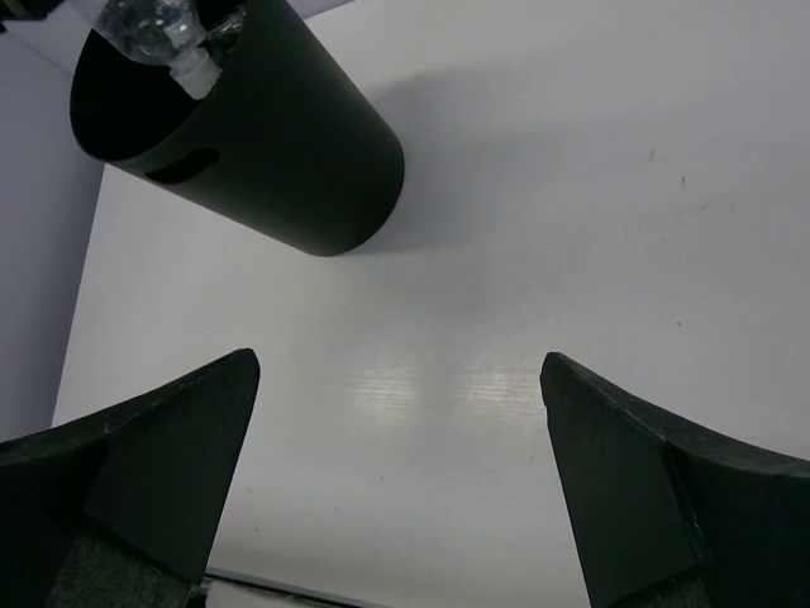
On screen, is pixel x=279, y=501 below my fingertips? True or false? True
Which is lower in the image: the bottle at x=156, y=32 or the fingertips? The fingertips
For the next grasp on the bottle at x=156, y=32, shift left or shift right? Left
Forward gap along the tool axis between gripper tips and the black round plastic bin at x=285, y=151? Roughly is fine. Roughly 26 centimetres
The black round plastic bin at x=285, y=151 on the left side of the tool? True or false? True
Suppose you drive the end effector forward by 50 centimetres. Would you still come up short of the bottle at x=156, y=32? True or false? False
